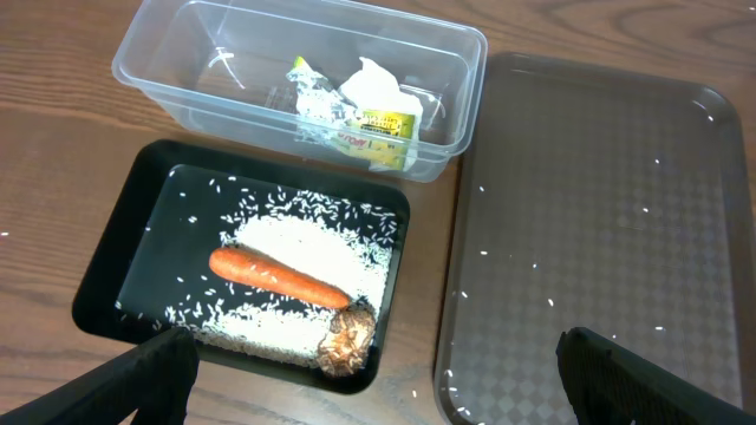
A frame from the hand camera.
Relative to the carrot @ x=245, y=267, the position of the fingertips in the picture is lower.
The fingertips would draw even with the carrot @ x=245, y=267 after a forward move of 9 in.
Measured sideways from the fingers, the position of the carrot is 5 in to the left.
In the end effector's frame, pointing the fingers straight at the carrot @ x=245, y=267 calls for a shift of 5 in to the left and 5 in down.
